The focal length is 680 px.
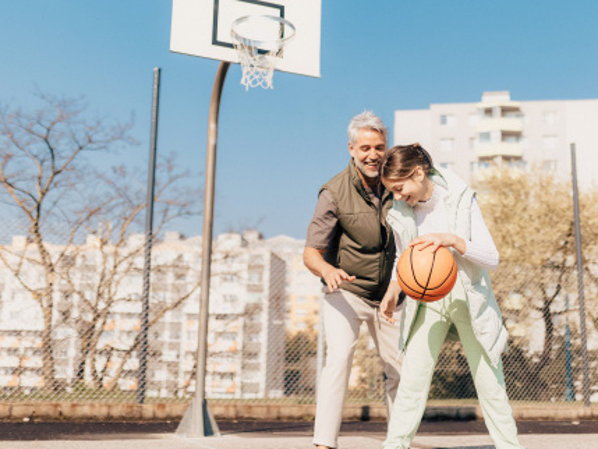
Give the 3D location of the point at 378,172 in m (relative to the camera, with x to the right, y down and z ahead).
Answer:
(0.42, -0.27, 3.52)

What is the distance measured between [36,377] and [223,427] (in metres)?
2.13

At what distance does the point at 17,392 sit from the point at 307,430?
320 cm

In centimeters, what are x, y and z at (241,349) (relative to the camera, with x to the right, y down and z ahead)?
(-75, 165, 896)

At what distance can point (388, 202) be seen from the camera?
3562mm

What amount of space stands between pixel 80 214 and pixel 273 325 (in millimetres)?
2841

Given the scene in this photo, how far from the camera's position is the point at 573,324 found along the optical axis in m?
9.87

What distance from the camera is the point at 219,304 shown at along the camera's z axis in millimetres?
8487

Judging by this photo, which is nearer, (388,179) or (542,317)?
(388,179)

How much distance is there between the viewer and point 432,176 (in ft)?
10.3

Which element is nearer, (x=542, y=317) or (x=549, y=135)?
(x=542, y=317)

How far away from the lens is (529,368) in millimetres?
9817

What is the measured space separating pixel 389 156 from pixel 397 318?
40.7 inches

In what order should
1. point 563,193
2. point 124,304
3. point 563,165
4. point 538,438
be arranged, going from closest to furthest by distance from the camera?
point 538,438, point 124,304, point 563,193, point 563,165

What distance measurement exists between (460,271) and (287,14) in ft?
16.7

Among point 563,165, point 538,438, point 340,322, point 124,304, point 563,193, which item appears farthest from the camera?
point 563,165

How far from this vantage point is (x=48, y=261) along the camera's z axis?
25.3ft

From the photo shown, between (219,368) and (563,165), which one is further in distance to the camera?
(563,165)

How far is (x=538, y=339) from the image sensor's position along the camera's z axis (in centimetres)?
1084

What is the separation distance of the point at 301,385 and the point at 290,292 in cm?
135

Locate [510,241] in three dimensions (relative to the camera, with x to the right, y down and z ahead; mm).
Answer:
(6813, 558, 21409)

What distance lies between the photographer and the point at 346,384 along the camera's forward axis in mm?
3367

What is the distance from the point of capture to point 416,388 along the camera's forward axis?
3035 millimetres
